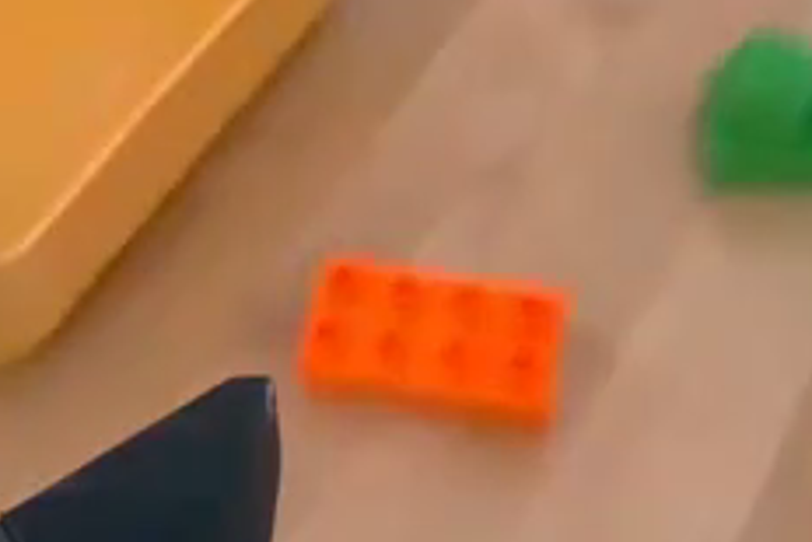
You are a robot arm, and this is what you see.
What's the orange-red block at x=425, y=337's width, in mm? Roughly is fine. Answer: 33mm.
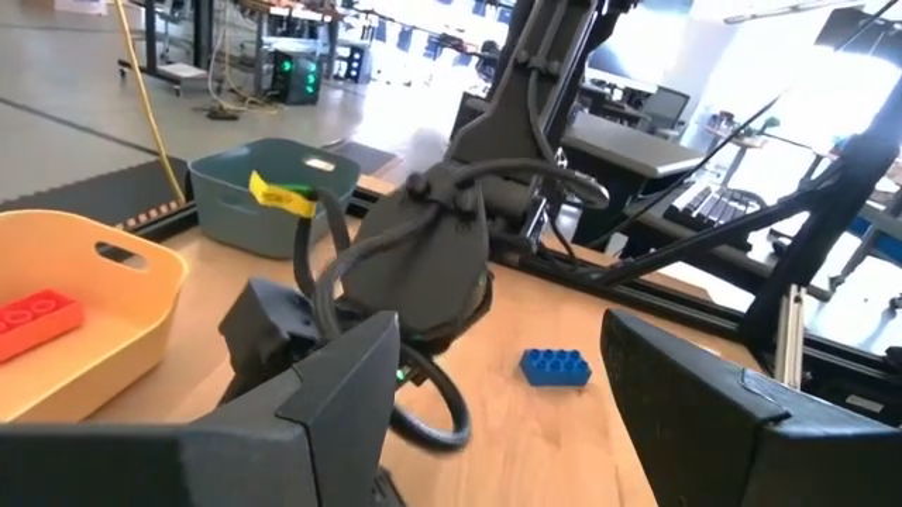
What's the blue studded plastic brick's width, in mm? Roughly is fine. Answer: 35mm.
